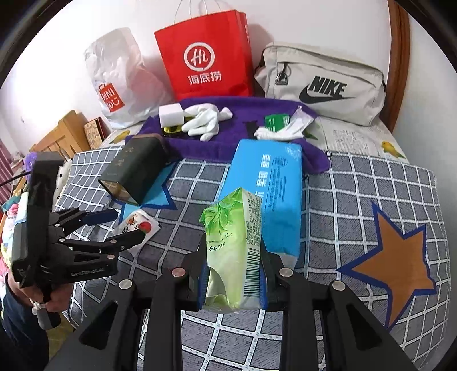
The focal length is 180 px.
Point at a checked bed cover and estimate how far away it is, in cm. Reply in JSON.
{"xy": [338, 231], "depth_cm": 19.2}
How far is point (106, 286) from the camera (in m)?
0.179
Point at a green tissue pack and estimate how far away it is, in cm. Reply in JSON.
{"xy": [232, 222], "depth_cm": 9.7}
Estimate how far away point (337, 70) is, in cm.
28.2
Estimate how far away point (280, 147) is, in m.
0.213
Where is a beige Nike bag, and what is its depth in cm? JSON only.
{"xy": [342, 88], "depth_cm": 29.5}
